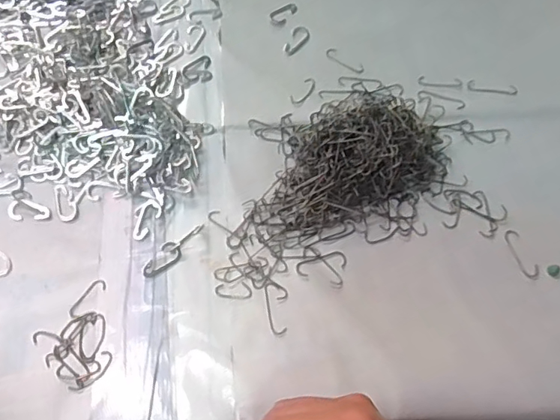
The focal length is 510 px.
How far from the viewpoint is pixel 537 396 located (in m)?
0.417

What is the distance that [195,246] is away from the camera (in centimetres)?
42.4

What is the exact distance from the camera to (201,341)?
0.394 meters

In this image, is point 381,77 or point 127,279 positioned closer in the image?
point 127,279

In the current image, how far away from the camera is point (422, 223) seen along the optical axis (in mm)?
455

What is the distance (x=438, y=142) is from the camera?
0.479 meters

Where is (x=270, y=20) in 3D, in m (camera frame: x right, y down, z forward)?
(-0.011, -0.197, 0.532)

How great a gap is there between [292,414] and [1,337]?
24.9 cm

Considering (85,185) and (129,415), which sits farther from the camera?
(85,185)

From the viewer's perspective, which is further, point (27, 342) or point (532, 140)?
point (532, 140)

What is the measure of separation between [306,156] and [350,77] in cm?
11.6

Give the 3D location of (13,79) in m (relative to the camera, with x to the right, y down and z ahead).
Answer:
(-0.262, -0.129, 0.470)

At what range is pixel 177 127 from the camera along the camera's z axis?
0.453m

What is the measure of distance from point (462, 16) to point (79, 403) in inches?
19.64

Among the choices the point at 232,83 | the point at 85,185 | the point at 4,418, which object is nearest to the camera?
the point at 4,418

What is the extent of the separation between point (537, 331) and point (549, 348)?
0.048 ft

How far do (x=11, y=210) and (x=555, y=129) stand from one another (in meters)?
0.502

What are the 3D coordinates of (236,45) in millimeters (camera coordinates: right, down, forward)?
(-45, -168, 515)

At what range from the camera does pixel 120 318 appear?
39.1 centimetres

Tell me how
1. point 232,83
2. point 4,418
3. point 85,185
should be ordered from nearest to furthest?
point 4,418 → point 85,185 → point 232,83

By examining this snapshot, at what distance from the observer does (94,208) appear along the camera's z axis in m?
0.427

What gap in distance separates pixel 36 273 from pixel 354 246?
268mm

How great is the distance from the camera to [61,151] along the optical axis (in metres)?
0.439
